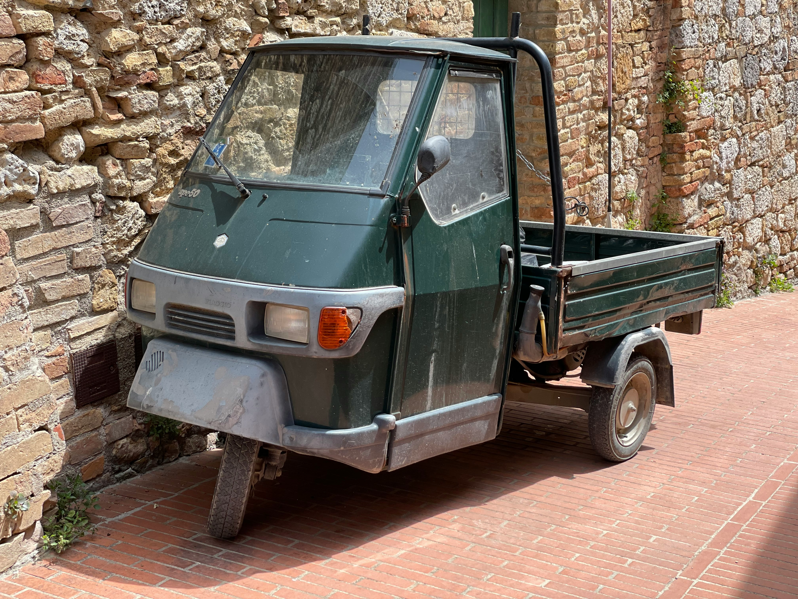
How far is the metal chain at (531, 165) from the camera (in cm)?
526.2
